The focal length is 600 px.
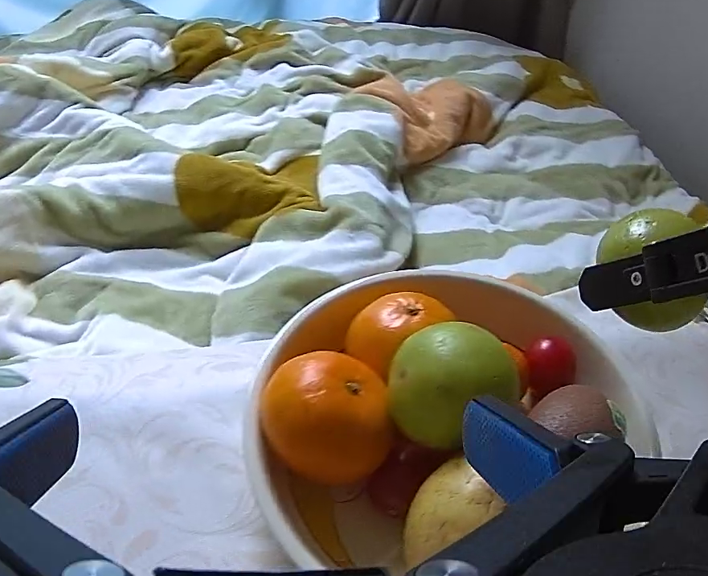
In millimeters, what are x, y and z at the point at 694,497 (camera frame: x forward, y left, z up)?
(80, -55, -33)

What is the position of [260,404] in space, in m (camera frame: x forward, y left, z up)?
(0.237, 0.037, -0.047)

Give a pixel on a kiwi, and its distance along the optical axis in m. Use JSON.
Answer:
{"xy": [576, 411], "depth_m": 0.251}

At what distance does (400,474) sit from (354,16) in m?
1.392

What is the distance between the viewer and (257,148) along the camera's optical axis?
0.777 meters

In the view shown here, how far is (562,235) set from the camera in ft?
2.203

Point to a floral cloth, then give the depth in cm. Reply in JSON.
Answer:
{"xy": [141, 428], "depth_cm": 26.9}

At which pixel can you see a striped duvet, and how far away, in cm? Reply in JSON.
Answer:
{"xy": [78, 188], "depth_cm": 61.5}

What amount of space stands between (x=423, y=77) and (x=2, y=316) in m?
0.789

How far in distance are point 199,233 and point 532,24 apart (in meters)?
1.079

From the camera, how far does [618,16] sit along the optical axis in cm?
108.5

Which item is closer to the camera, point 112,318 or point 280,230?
point 112,318

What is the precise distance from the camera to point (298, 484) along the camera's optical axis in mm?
245

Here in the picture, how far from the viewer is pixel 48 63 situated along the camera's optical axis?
0.796 meters

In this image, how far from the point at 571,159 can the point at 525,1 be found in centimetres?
67.3

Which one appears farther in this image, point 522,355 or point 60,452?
point 522,355

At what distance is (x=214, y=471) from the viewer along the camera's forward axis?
0.850 ft

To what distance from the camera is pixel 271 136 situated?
79.0 centimetres

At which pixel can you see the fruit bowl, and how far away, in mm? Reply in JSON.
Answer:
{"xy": [263, 459], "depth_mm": 231}

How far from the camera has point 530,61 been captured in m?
1.082

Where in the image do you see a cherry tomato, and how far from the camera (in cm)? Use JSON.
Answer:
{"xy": [551, 355], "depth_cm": 29.2}

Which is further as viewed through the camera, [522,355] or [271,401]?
[522,355]
